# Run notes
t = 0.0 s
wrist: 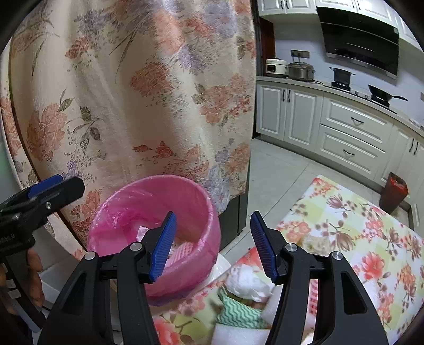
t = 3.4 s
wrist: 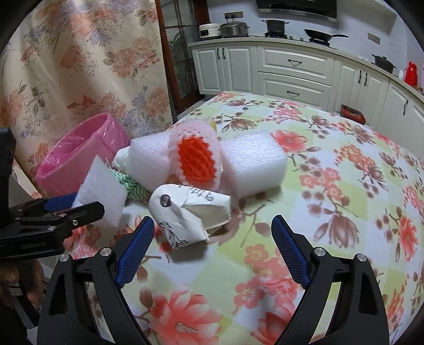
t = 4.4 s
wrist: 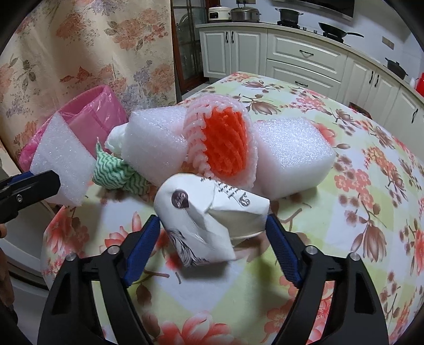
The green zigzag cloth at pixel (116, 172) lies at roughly 6.0 inches from the camera.
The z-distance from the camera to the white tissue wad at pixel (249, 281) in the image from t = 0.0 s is 7.3 inches.
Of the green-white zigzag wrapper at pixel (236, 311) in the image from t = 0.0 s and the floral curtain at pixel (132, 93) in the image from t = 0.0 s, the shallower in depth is the green-white zigzag wrapper.
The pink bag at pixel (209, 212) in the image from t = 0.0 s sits 10.1 inches from the camera.
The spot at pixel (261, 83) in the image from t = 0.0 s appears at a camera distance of 60.2 inches.
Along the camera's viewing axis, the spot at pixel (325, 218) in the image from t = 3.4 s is 6.3 inches out.
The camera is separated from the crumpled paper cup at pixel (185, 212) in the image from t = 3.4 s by 5.9 inches.
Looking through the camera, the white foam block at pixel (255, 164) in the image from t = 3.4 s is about 6.8 inches away.
